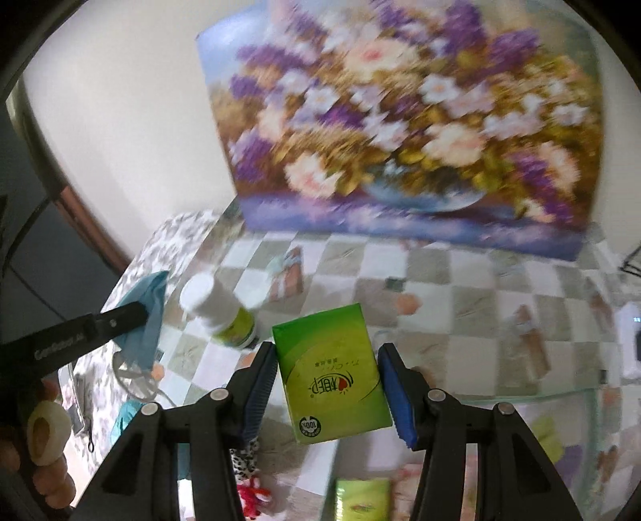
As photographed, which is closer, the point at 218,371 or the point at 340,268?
the point at 218,371

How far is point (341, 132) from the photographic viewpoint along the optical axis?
0.280m

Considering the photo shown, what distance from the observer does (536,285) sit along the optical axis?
0.247 m

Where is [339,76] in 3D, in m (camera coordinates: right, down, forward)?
(0.018, -0.255, 0.226)

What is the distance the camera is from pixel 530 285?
25.0 cm

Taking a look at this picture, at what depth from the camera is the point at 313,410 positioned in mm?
101

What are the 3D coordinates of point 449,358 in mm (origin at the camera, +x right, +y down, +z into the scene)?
(136, 83, 234)

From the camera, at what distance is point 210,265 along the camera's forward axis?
1.368ft

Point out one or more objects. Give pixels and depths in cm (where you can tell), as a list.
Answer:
- white ribbed-cap bottle [218,311]: 24.7 cm
- glossy green tissue pack [333,373]: 10.6 cm
- clear-walled box [593,405]

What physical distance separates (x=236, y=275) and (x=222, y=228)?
5.32 inches

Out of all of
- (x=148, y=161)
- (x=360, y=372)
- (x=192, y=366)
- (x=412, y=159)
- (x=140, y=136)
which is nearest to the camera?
(x=360, y=372)

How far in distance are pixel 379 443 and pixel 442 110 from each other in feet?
1.224

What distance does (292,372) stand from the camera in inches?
4.28

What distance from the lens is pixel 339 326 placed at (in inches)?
4.55

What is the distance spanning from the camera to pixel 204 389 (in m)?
0.278

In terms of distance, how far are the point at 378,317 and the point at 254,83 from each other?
1.202 ft

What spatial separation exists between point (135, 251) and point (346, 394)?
52.84 inches
